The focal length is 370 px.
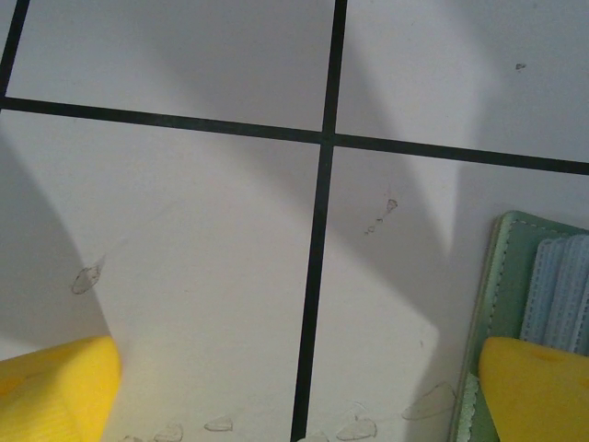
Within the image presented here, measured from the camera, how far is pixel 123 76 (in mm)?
110

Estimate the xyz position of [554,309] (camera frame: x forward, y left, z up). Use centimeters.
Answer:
(9.5, -6.9, -2.3)

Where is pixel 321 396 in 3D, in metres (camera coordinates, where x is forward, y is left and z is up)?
(0.096, -0.008, -0.046)

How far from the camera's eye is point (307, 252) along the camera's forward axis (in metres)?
0.102

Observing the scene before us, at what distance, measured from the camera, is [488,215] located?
105 mm

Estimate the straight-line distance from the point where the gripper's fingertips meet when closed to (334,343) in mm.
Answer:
11

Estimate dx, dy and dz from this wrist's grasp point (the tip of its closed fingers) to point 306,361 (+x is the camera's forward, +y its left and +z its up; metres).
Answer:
(0.004, -0.002, -0.003)

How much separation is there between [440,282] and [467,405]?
0.033 metres

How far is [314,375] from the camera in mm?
97

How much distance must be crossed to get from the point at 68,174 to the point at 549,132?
144 millimetres

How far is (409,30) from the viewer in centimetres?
11.5

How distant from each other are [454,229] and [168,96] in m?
0.093

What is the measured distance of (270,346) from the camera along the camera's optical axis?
98mm

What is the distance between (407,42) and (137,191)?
3.72 inches

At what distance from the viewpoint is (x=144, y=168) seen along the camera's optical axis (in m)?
0.106

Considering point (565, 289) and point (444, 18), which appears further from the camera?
point (444, 18)

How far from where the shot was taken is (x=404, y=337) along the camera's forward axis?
0.325ft

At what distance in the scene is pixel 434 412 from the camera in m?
0.096

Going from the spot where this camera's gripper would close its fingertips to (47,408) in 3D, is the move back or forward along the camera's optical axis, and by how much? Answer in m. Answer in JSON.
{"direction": "back", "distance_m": 0.025}

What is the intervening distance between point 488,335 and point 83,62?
0.470ft

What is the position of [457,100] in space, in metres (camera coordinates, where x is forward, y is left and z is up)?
(0.111, -0.051, 0.038)

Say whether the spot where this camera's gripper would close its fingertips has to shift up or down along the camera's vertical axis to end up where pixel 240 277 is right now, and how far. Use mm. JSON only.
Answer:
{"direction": "up", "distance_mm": 19}
